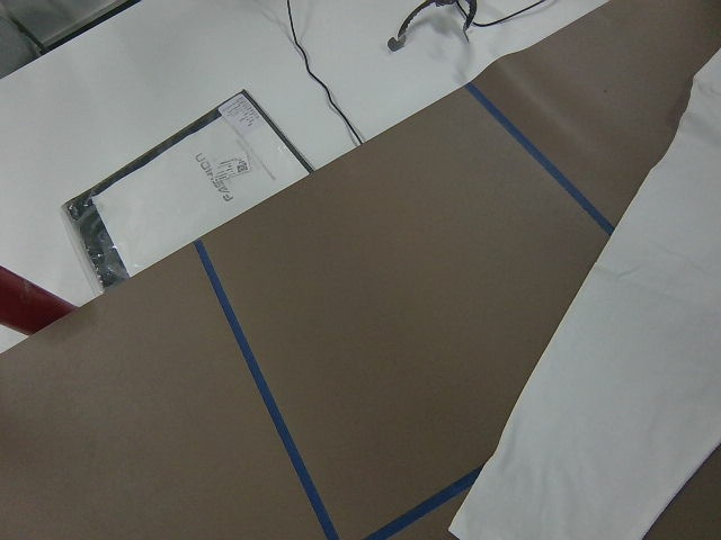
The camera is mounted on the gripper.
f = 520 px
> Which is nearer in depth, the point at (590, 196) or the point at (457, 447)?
the point at (457, 447)
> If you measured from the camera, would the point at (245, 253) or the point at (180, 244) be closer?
the point at (245, 253)
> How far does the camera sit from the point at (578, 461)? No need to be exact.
0.47 meters
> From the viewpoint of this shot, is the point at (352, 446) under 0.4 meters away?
no
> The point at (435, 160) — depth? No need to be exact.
0.64 meters
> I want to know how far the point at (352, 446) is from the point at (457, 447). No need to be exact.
0.10 meters
